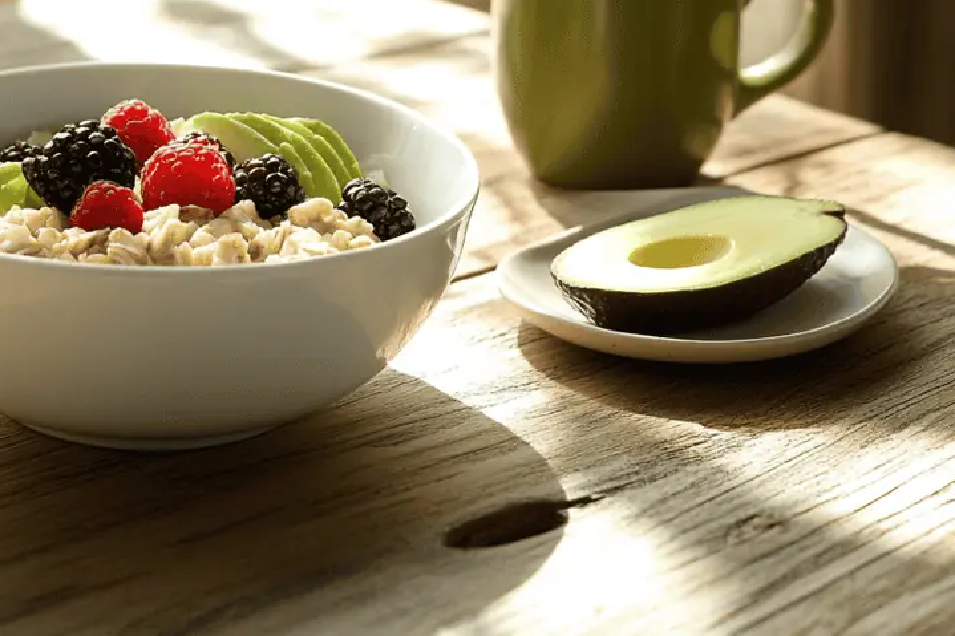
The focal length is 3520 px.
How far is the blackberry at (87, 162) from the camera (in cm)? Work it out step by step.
Endpoints: (31, 187), (126, 144)
True size ~ 2.8 cm
Size in pixels = sqrt((126 - 31)**2 + (187 - 144)**2) = 104 px
Distance = focal length * true size / size in pixels = 3520 * 2.8 / 104 = 94.8 cm
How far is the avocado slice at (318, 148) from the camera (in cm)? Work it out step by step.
Endpoints: (302, 118), (340, 195)
True size ~ 2.5 cm
Size in pixels = sqrt((340 - 302)**2 + (195 - 118)**2) = 86 px
Distance = focal length * true size / size in pixels = 3520 * 2.5 / 86 = 102.3 cm
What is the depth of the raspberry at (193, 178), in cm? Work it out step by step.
Endpoints: (140, 181), (235, 181)
True size ~ 2.6 cm
Size in pixels = 235 - 140 = 95 px
Distance = focal length * true size / size in pixels = 3520 * 2.6 / 95 = 96.3 cm
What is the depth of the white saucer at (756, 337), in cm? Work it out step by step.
Endpoints: (497, 274), (900, 274)
True size ~ 11.7 cm
Size in pixels = 900 - 497 = 403 px
Distance = focal length * true size / size in pixels = 3520 * 11.7 / 403 = 102.2 cm
